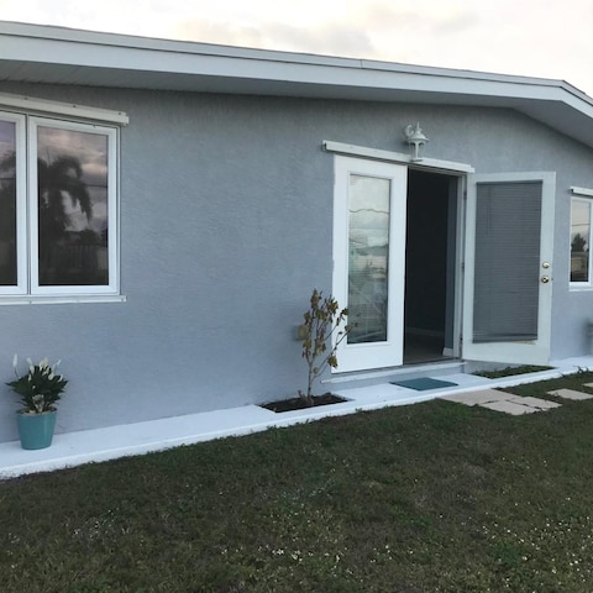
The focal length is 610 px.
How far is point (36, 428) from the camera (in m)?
3.836
